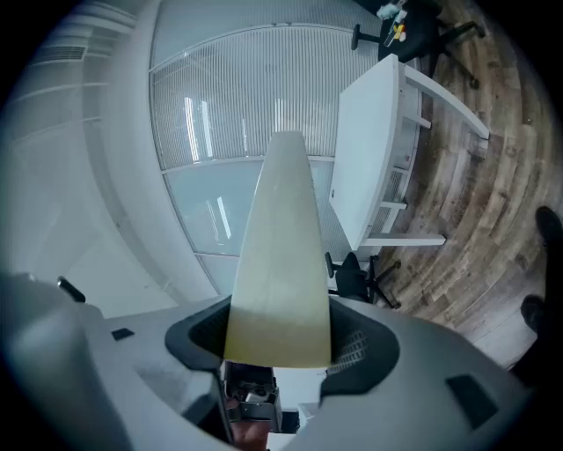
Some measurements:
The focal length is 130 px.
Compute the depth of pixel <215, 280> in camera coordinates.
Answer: 187.3 centimeters
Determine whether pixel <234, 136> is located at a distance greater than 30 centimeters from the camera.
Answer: yep
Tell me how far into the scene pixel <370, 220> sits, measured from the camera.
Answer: 49.6 centimeters
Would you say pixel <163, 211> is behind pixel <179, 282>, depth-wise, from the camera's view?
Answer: nope
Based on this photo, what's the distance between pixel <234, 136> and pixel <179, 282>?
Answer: 268.3 centimeters
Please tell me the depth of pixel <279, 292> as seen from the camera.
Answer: 8.7 centimeters
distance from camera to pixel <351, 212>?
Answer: 63.1 centimeters
